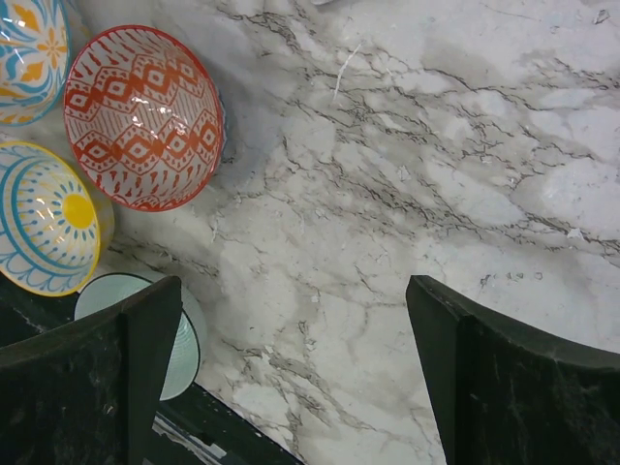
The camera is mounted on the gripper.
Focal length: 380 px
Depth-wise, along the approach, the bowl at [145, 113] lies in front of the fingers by 178 mm.
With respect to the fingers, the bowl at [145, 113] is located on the left.
